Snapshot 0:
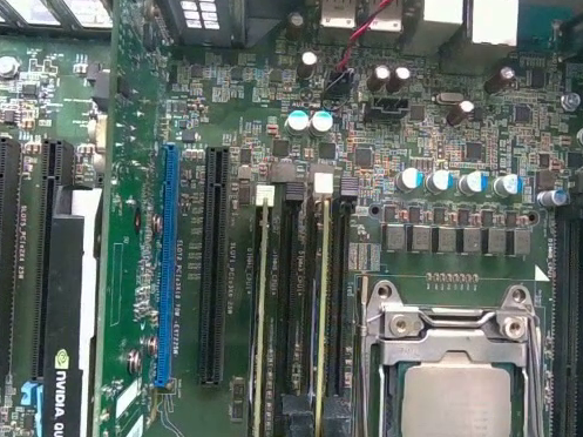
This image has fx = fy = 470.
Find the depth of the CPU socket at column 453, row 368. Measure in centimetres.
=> I'd say 18.0 centimeters.
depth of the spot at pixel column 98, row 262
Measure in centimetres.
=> That's 11.3 centimeters.
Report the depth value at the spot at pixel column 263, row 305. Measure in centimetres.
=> The depth is 17.5 centimeters.
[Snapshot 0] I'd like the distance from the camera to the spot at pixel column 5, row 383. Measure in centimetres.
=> Estimated at 17.3 centimeters.
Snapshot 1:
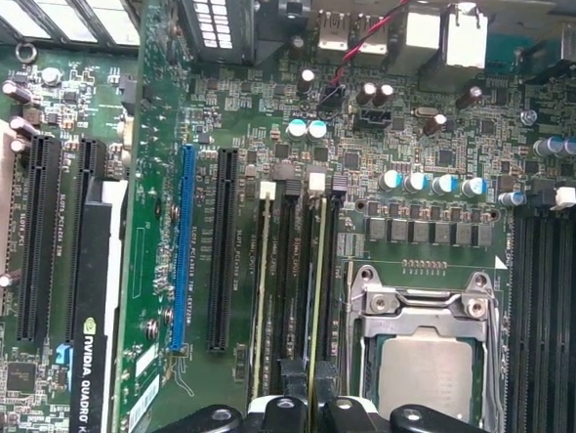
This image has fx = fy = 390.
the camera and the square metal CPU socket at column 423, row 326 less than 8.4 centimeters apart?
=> no
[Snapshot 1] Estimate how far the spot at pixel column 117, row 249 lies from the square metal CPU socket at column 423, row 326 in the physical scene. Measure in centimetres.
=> Looks like 13.8 centimeters.
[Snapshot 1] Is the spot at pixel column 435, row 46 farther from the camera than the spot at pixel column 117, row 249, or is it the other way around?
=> The spot at pixel column 435, row 46.
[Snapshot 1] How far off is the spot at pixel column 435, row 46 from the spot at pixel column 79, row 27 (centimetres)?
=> Around 15.0 centimeters.
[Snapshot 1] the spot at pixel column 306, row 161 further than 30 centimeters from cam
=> no
